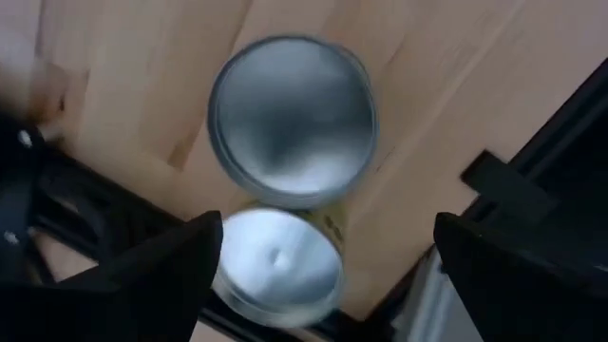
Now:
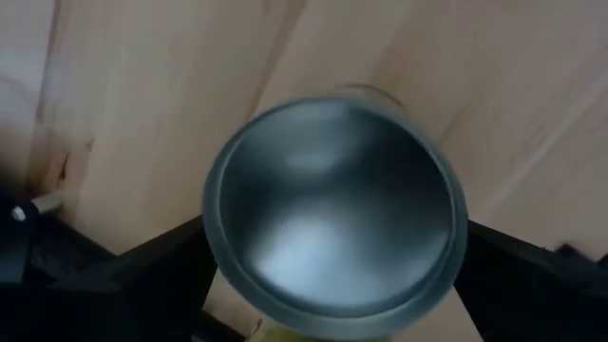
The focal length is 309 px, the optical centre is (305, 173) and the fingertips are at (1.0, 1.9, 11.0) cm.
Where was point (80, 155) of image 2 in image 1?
[77, 87]
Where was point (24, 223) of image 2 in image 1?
[28, 152]
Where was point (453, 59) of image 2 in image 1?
out of view
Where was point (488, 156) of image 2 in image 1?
[423, 80]
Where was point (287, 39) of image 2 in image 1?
out of view
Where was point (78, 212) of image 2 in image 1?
[77, 144]
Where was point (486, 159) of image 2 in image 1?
[422, 83]
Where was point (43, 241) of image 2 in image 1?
[47, 169]
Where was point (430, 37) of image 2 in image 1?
out of view
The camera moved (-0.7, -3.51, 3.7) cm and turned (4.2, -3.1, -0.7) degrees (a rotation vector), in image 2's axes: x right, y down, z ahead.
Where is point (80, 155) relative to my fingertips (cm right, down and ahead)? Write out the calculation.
In image 1: (77, 87)
Lens distortion: small
Corrected for the turn = (77, 87) rotated by (-4.2, 3.1, 0.7) degrees = (106, 111)
Disparity in y = 111 − 155 = -44 px
Pixels from centre = 111 − 173 = -62 px
Depth = (focal length × move down − pixels from centre × move ahead) / disparity = (309 × (-3.51) − (-62) × 3.7) / (-44) = (-1084.59 − (-229.4)) / (-44) = -855.19 / (-44) = 19.4 cm
Right of the camera ≈ -14.4 cm
Down from the camera ≈ -1.2 cm
Offset = (right, down, depth) − fingertips = (-14.4, -1.2, 19.4) − (1.0, 1.9, 11.0) = (-15.4, -3.1, 8.4) cm
Between the fingers? no
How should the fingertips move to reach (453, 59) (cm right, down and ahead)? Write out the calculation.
In image 1: out of view, so can't triangulate
Depth by eye ≈ 14.3 cm
Right of the camera = (x − centre x) × depth / focal length = (453 − 305) × 14.3 / 309 = 6.8 cm
Down from the camera = (y − centre y) × depth / focal length = (59 − 173) × 14.3 / 309 = -5.3 cm
Offset = (right, down, depth) − fingertips = (6.8, -5.3, 14.3) − (1.0, 1.9, 11.0) = (5.8, -7.2, 3.3) cm
Between the fingers? no
